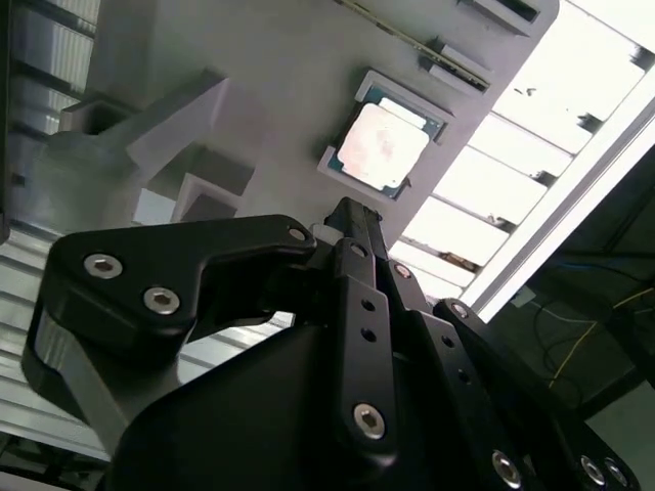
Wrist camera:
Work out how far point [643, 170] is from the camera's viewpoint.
Approximately 1.053 m.
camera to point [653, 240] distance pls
1.154 m, roughly.
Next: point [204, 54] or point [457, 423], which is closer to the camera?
Point [457, 423] is in front.
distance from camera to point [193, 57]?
It's about 0.228 m away.
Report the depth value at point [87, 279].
I'd estimate 0.067 m.
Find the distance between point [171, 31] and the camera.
I'd estimate 0.221 m.
